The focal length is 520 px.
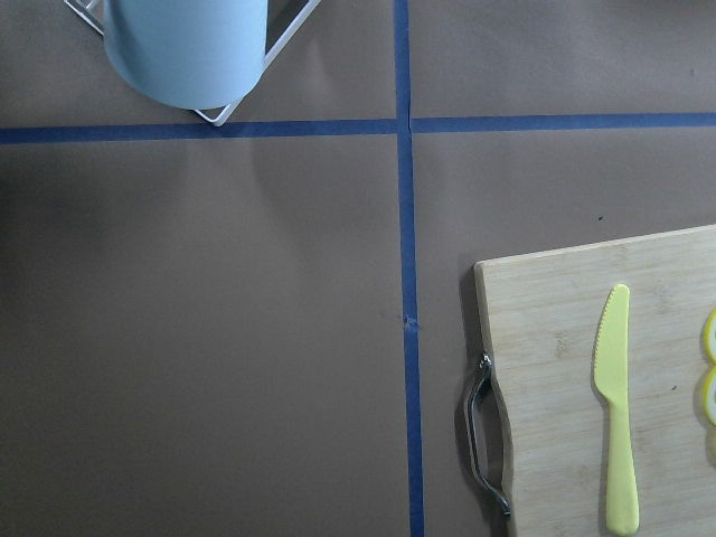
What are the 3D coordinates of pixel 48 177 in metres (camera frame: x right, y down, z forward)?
(-0.201, -0.061, 0.337)

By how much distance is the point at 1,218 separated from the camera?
33.6cm

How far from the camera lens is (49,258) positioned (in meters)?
0.34

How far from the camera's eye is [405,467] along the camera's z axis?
0.36 meters

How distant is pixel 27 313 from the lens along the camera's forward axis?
34.0 cm

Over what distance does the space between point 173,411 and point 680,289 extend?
356mm

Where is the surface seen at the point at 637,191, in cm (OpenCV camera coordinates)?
(19.6, -5.6, 36.6)

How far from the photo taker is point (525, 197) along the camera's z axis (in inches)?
14.20

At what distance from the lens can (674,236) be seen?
0.36 m

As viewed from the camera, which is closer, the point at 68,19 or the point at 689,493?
the point at 68,19

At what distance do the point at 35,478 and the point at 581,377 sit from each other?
37.4 cm

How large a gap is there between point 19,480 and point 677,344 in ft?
1.50

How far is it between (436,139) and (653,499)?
0.972 ft

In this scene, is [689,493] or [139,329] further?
[689,493]

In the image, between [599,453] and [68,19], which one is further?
[599,453]

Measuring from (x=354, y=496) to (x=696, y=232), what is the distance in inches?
11.77

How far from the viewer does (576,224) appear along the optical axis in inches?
14.32

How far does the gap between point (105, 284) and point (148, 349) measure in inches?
2.00

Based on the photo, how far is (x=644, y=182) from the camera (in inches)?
14.41

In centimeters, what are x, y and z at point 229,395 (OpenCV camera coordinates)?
(-8.7, 8.4, 35.2)

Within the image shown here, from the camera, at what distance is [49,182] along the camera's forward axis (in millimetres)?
337
